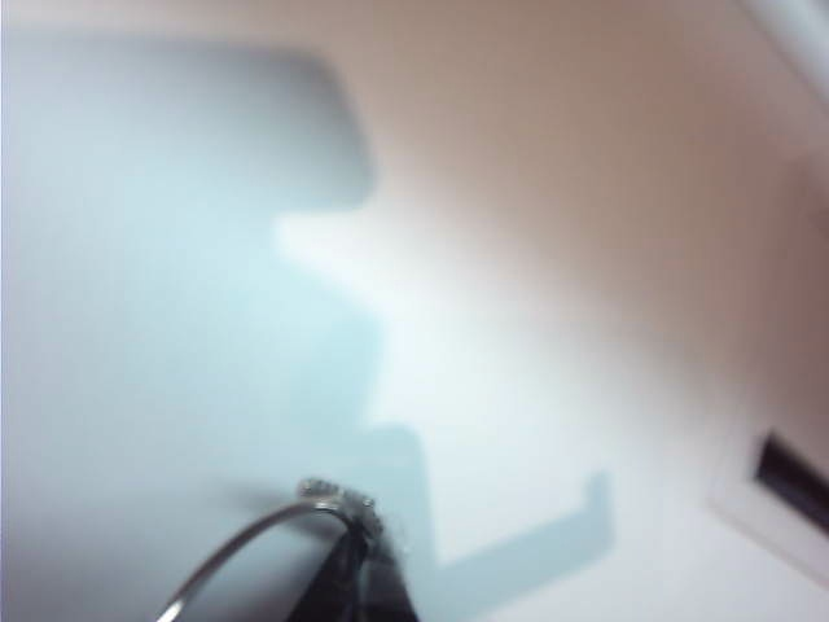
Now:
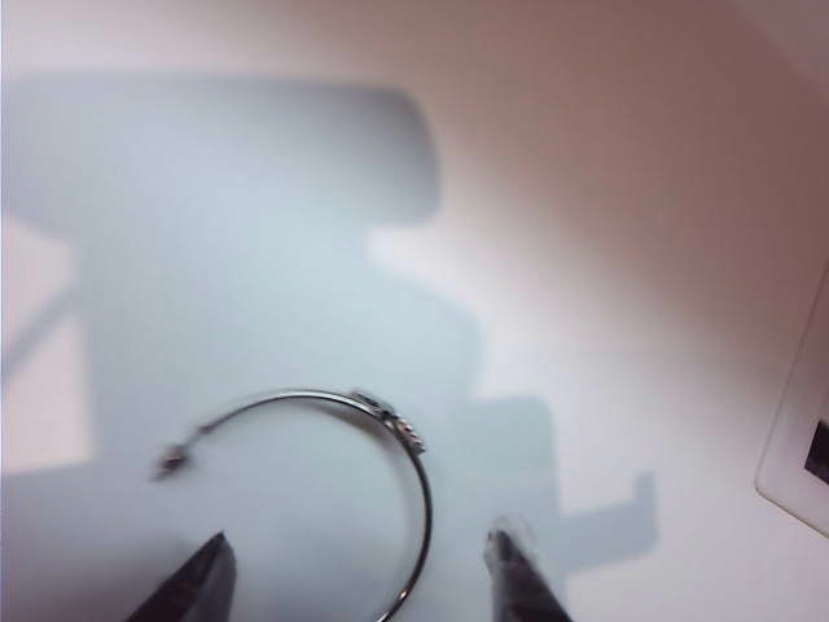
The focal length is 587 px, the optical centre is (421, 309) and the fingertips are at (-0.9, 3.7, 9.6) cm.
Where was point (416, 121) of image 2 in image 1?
[336, 92]
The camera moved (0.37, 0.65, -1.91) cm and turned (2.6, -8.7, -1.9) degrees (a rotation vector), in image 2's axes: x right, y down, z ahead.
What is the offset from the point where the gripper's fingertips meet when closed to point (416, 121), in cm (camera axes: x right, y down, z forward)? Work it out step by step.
Match in image 1: (336, 92)
Lens distortion: small
Corrected for the turn = (336, 92) rotated by (-2.6, 8.7, 1.9) degrees = (433, 123)
Shift in x = 433 − 416 = 17 px
Pixels from centre = 433 − 421 = 12 px
Depth = (focal length × move right − pixels from centre × move ahead) / shift = (587 × 0.37 − 12 × (-1.91)) / 17 = (217.19 − (-22.92)) / 17 = 240.11 / 17 = 14.1 cm
Right of the camera = (x − centre x) × depth / focal length = (416 − 421) × 14.1 / 587 = -0.1 cm
Down from the camera = (y − centre y) × depth / focal length = (121 − 309) × 14.1 / 587 = -4.5 cm
Offset = (right, down, depth) − fingertips = (-0.1, -4.5, 14.1) − (-0.9, 3.7, 9.6) = (0.8, -8.2, 4.5) cm
Is that point where the fingertips would close? no
